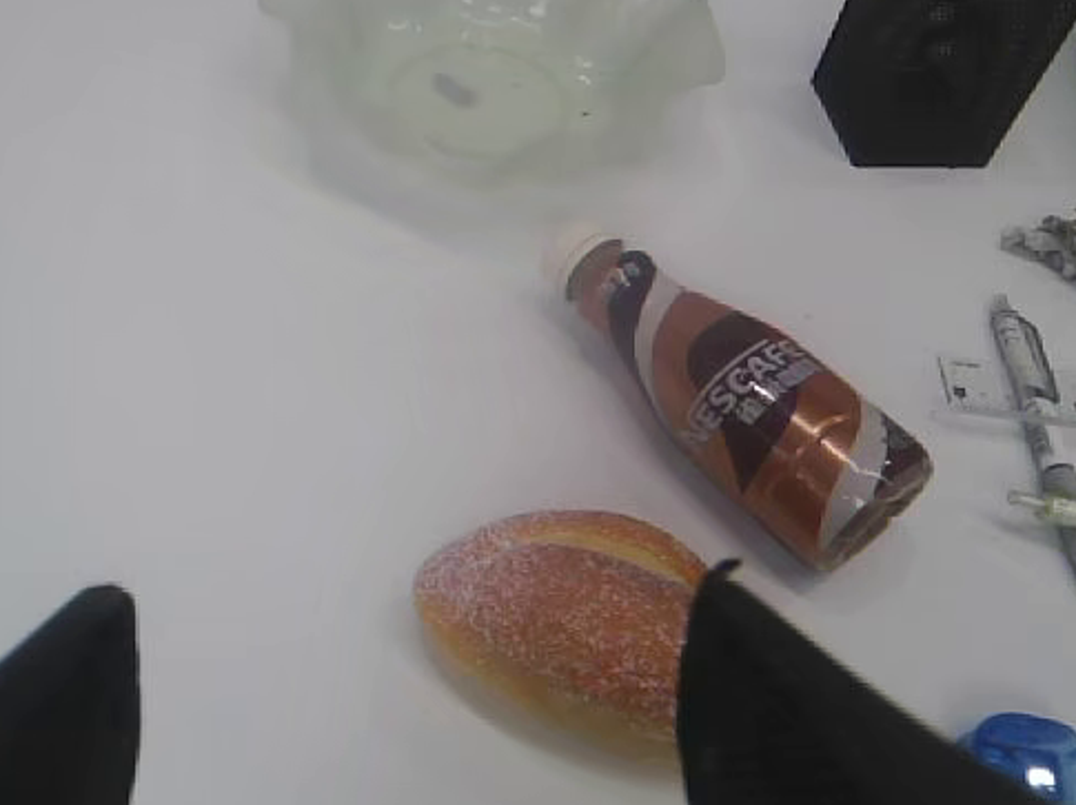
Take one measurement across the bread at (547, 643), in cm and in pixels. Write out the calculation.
Physical span: about 6.4 cm
Opposite edges: (535, 719), (569, 511)
Span in the image = sqrt((569 - 535)^2 + (719 - 511)^2) = 211 px
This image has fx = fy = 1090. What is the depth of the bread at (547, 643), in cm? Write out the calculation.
Distance = focal length * physical span / span in the image = 1090 * 6.4 / 211 = 33.1 cm
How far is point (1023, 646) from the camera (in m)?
0.383
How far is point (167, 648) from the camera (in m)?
0.362
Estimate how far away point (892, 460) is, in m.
0.361
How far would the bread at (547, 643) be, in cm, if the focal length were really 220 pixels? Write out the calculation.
Distance = focal length * physical span / span in the image = 220 * 6.4 / 211 = 6.7 cm
